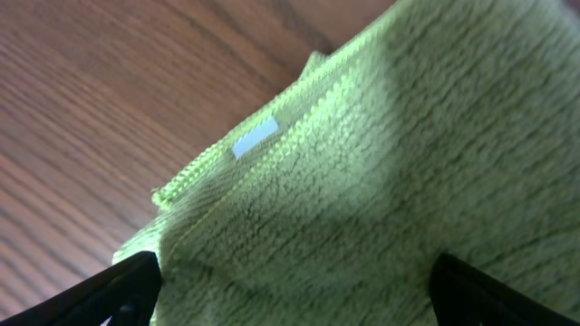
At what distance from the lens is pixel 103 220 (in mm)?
156

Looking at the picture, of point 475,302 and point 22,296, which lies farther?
point 22,296

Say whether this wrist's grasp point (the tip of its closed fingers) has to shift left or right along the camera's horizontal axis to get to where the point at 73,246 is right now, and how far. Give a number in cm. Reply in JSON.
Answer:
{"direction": "left", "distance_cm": 11.6}

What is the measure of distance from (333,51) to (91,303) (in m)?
0.148

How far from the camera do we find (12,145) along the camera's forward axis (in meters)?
0.160

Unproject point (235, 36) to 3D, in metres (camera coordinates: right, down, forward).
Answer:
(-0.032, -0.070, 0.161)

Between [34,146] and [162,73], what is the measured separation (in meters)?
0.080

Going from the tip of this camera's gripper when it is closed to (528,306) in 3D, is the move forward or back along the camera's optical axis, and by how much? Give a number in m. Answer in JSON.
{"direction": "back", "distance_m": 0.034}

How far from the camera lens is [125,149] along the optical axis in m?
0.158

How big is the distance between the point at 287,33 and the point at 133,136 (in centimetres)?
10.1

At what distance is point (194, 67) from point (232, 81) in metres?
0.023

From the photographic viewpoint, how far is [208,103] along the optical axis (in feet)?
0.522

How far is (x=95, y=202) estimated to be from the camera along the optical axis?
0.514 ft

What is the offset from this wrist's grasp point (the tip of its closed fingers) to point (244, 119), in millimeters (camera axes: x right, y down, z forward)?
(-25, -58, 63)

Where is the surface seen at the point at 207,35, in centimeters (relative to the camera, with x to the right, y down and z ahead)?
(-4.7, -7.1, 16.2)

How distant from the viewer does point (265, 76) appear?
6.28 inches

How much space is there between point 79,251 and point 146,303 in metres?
0.096

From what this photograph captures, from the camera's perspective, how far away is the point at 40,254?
0.510ft

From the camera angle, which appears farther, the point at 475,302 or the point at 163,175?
the point at 163,175

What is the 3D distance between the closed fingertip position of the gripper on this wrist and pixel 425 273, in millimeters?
52

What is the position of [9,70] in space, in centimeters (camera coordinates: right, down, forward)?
(-15.8, -5.2, 16.3)

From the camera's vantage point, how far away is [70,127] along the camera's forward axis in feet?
0.524

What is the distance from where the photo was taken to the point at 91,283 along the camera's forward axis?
7.0 cm
